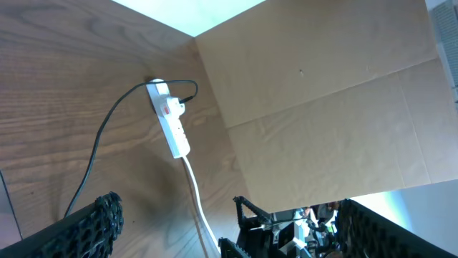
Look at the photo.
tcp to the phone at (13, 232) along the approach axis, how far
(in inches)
That'd be 4.4 in.
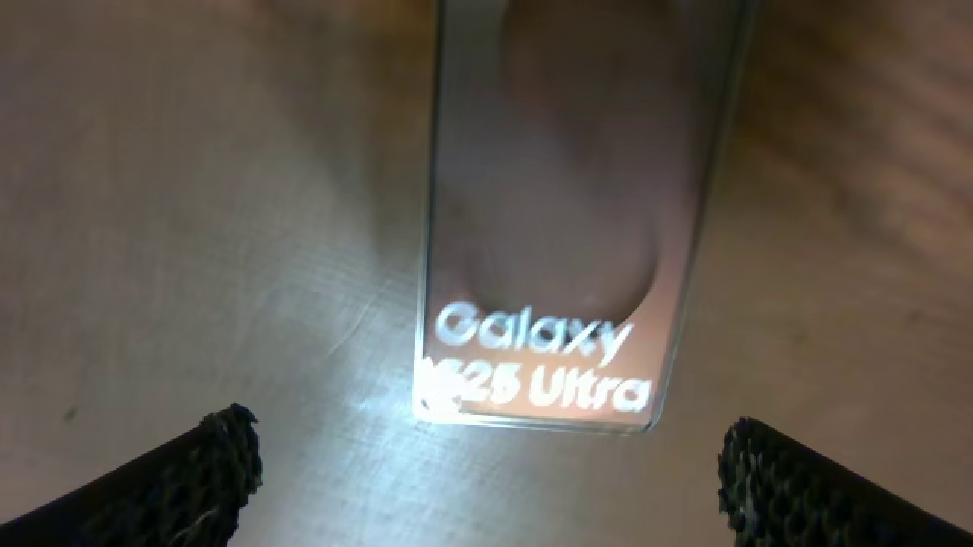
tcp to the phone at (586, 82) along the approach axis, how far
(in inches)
That'd be 2.5 in.
